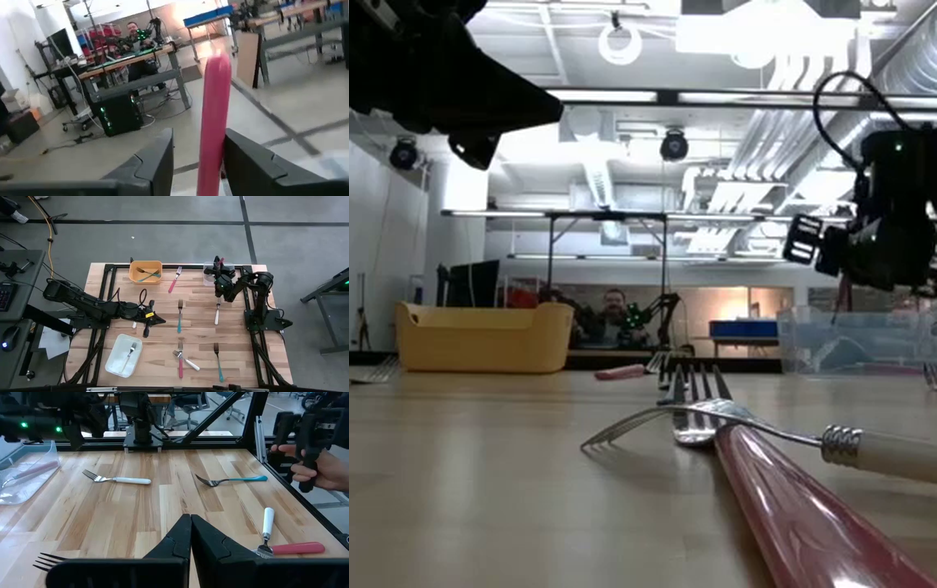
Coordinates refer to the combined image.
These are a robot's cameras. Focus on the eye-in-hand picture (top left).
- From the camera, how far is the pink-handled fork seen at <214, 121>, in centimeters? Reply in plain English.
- Close to 9 centimetres.
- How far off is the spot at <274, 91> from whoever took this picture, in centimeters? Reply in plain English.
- The camera is 262 centimetres from the spot at <274, 91>.
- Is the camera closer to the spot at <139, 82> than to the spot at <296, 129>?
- No.
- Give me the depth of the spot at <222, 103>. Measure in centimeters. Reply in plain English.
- 9 centimetres.
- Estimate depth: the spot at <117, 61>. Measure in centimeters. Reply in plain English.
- The depth is 267 centimetres.
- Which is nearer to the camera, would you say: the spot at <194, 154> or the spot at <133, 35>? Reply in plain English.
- The spot at <194, 154>, I think.
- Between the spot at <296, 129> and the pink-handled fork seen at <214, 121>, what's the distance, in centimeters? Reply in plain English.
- Estimated: 198 centimetres.
